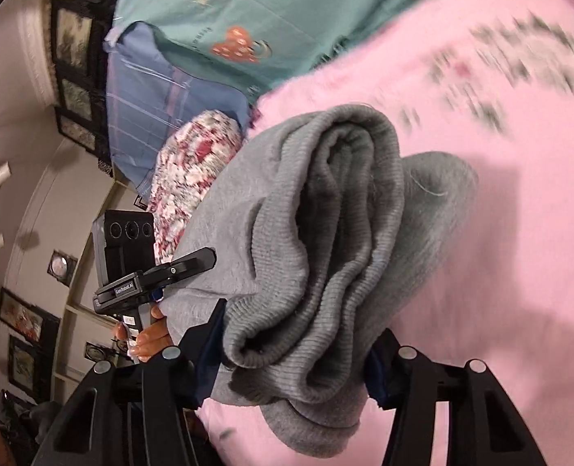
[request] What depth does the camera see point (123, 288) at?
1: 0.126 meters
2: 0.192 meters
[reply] 2
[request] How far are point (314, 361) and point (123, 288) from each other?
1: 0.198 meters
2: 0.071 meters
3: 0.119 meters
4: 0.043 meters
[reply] 1
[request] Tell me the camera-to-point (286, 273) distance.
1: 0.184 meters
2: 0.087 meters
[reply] 2
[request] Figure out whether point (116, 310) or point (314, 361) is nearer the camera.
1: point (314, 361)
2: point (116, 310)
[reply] 1
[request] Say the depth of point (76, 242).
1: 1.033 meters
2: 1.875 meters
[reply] 2
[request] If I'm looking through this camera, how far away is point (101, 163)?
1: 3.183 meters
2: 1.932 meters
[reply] 2
